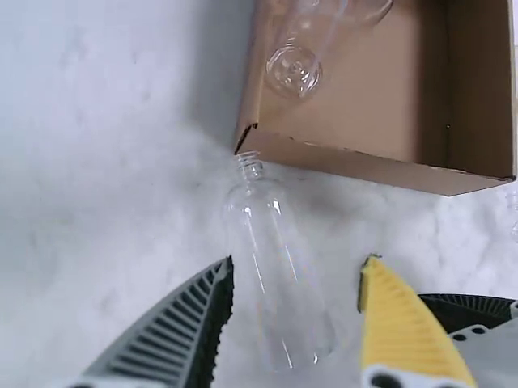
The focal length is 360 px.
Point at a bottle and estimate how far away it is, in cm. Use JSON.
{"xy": [276, 276], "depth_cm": 21.6}
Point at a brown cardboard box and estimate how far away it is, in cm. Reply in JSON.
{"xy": [410, 111], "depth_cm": 25.4}
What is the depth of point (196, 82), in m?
0.224
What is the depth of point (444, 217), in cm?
24.2
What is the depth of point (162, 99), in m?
0.219
